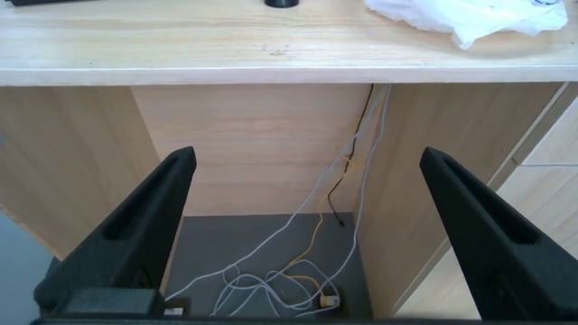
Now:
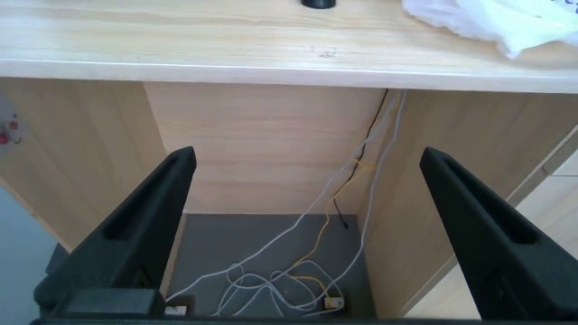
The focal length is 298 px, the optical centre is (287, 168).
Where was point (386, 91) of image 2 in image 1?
[372, 87]
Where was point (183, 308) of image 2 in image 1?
[180, 309]
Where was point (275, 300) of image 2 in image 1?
[270, 299]
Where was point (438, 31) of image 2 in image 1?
[398, 24]
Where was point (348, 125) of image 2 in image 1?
[335, 122]
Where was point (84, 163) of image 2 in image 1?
[69, 169]
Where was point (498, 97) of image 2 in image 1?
[471, 89]
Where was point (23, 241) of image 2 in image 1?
[21, 247]
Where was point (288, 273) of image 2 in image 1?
[283, 272]
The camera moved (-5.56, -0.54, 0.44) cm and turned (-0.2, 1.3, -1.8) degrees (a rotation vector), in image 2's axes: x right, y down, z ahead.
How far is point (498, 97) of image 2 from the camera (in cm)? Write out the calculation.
Match in image 1: (471, 89)
Lens distortion: small
Without the rotation = (471, 89) rotated by (0.2, -1.3, 1.8) degrees = (464, 95)
Shift in x = 464 - 498 = -34 px
Pixels from centre = 464 - 287 = 177 px
Depth = (focal length * move right - pixels from centre * move ahead) / shift = (298 * (-5.56) - 177 * 0.44) / (-34) = (-1656.88 - 77.88) / (-34) = -1734.76 / (-34) = 51.0 cm
